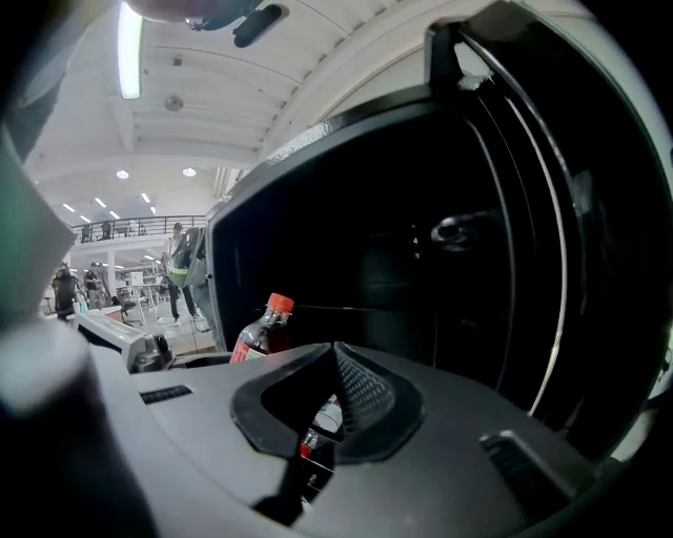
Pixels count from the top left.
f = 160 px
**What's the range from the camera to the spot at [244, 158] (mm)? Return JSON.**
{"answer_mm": 1894}

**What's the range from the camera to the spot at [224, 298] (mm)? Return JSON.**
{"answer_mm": 256}

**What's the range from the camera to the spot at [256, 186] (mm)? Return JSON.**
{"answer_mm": 182}

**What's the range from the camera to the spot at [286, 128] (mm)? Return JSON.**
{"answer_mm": 1466}

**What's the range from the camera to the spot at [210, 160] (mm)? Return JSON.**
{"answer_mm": 1604}

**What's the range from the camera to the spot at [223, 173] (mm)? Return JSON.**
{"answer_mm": 4072}

